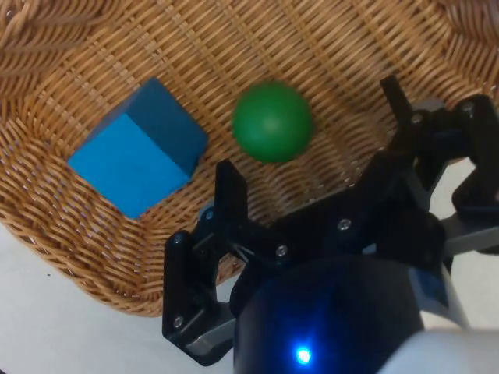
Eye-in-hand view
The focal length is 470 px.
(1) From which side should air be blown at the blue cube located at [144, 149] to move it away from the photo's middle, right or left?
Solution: right
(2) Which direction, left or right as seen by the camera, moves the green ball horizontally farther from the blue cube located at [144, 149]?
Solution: right
